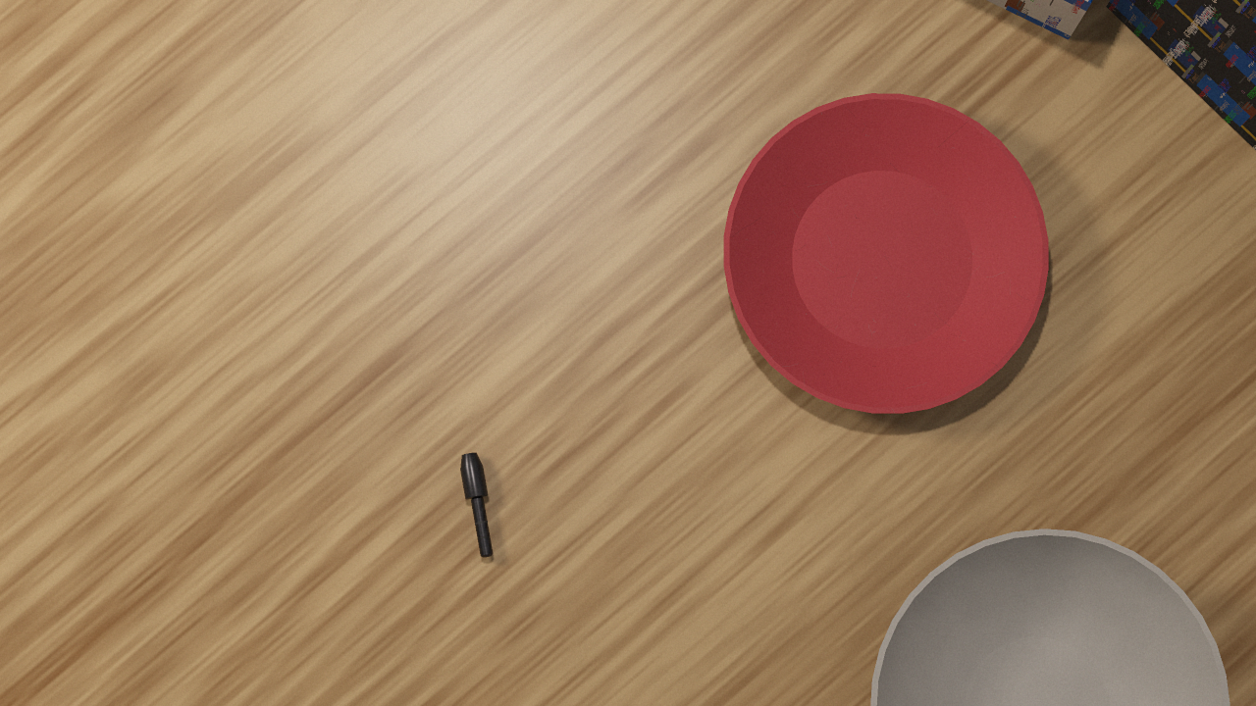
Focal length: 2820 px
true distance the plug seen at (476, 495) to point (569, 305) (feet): 0.4
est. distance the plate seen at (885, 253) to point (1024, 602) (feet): 0.6
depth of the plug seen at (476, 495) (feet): 4.6
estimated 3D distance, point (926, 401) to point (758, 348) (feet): 0.3
